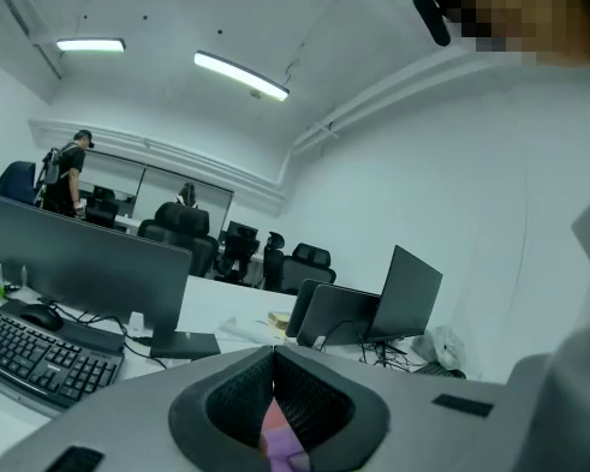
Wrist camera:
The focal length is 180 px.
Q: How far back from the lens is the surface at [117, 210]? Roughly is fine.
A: 1.7 metres
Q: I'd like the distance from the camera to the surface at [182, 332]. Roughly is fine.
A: 0.4 metres
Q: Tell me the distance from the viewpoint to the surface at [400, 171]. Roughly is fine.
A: 1.7 metres
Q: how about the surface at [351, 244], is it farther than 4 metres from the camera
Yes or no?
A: no
